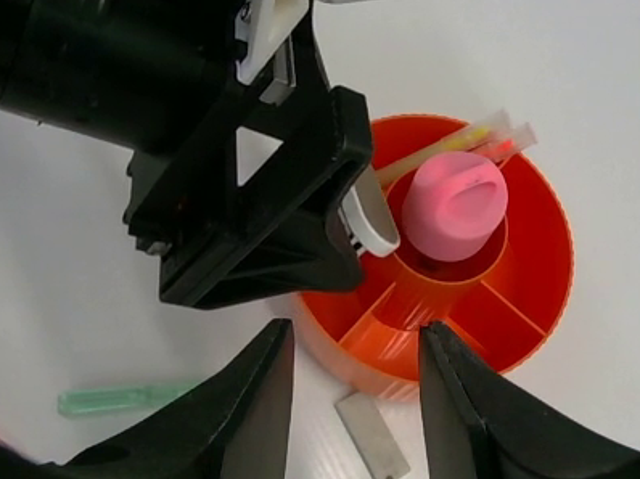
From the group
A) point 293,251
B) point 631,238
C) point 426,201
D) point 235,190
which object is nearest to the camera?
point 235,190

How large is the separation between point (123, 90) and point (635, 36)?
18.28 inches

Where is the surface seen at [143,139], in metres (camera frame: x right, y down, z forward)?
(-0.052, -0.030, 0.191)

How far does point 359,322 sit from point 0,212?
24.3 cm

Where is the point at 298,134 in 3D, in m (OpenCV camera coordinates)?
(-0.006, -0.029, 0.176)

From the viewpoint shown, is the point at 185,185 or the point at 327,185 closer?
the point at 327,185

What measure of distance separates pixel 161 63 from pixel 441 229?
13.4 cm

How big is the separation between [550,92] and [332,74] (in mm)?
167

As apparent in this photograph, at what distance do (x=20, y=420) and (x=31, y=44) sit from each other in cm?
26.5

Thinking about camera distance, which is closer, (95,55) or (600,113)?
(95,55)

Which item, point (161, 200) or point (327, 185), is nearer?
point (327, 185)

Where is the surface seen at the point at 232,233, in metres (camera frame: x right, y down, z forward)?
(-0.025, -0.002, 0.189)

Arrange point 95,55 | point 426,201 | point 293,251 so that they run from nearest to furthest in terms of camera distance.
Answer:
point 95,55
point 293,251
point 426,201

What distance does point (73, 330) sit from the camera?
0.381 meters

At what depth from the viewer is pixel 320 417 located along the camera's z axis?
37.2 cm

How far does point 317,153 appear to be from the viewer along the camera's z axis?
0.167 m

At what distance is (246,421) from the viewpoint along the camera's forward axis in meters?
0.089

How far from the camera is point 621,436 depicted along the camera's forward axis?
1.242 feet

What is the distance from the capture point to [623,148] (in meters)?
0.456

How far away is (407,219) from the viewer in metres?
0.280

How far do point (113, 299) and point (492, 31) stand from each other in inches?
13.42

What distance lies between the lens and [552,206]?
329mm

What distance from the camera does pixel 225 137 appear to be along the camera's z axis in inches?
7.22
